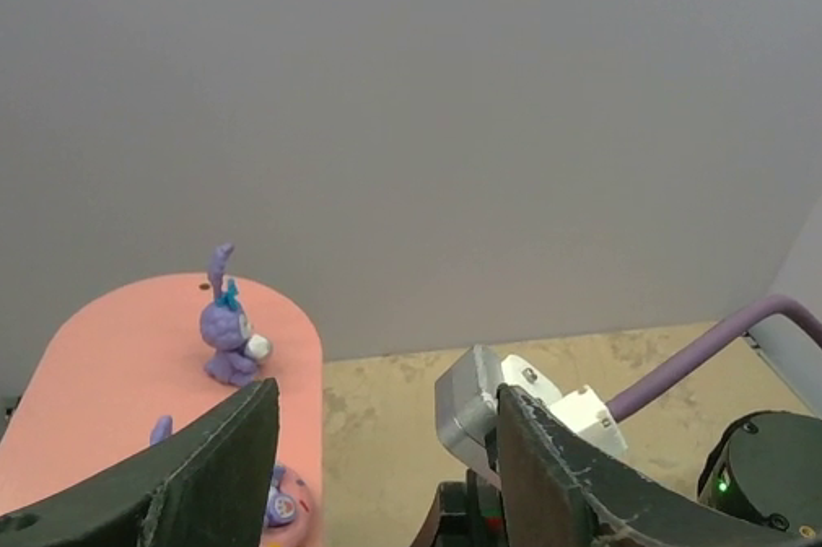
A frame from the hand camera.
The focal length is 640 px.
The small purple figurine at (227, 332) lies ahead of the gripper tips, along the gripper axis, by 156 millimetres.
